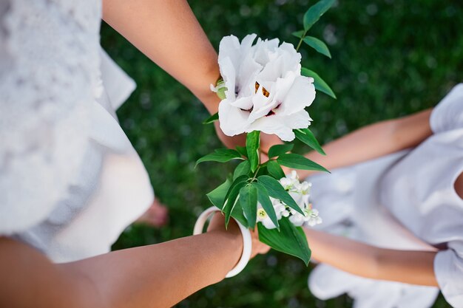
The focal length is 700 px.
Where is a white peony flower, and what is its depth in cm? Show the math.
Position in the image: (262, 88)
Opposite edges: (233, 35), (291, 139)
Apparent span = sqrt((291 - 233)**2 + (139 - 35)**2) = 119 px
Real span ~ 12.0 cm
Depth = focal length * real span / apparent span = 700 * 12.0 / 119 = 70.6 cm
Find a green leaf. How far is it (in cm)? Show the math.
Position in the image: (286, 239)
Opposite edges: (257, 224), (311, 252)
Apparent span = sqrt((311 - 257)**2 + (252 - 224)**2) = 61 px
Real span ~ 6.8 cm
Depth = focal length * real span / apparent span = 700 * 6.8 / 61 = 78.0 cm
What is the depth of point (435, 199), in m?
0.986
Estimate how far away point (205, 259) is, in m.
0.752
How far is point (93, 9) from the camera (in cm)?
62.0
